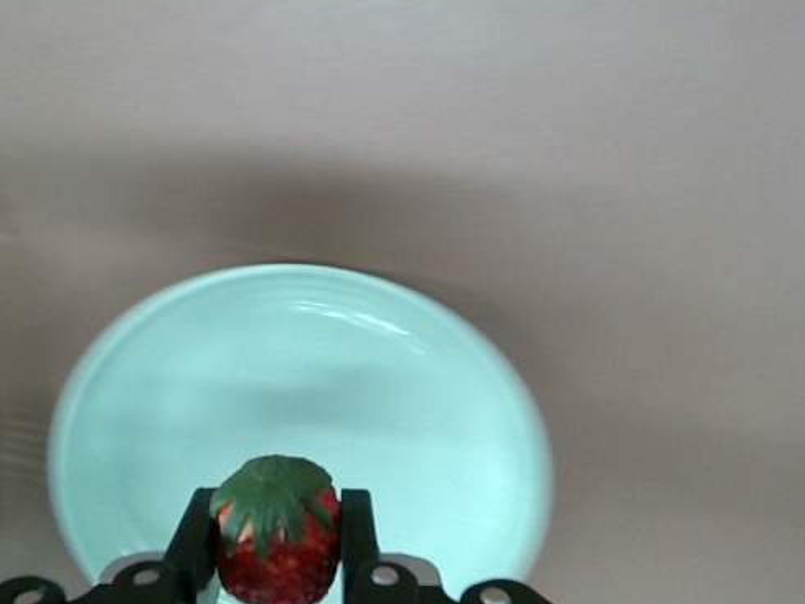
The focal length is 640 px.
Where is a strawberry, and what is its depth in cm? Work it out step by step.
Location: (276, 509)
Endpoints: (220, 533), (338, 533)
Span in pixels = 338 - 220 = 118 px
Physical span ≈ 2.6 cm
Distance from the camera = focal length · physical span / span in pixels = 640 · 2.6 / 118 = 14.1 cm
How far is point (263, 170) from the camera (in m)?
0.24
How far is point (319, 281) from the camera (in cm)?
23.9
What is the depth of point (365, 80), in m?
0.23
